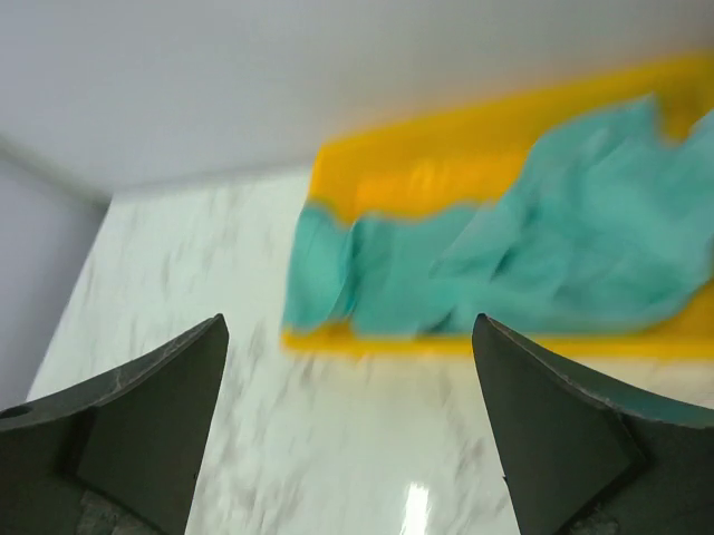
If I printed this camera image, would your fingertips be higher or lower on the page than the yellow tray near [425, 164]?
lower
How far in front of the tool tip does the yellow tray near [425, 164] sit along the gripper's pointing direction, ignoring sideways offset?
330 mm
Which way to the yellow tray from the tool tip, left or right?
right
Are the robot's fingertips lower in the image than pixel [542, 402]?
no
